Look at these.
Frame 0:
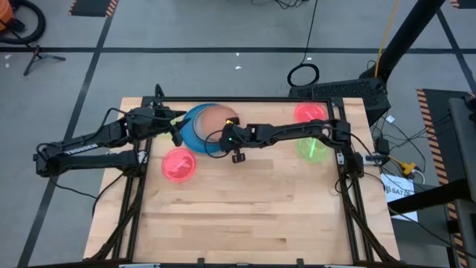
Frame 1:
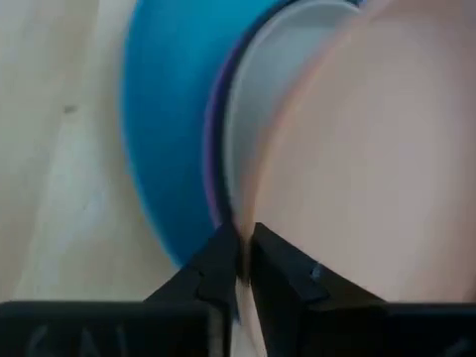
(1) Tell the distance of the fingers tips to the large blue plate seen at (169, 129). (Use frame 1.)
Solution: 7 centimeters.
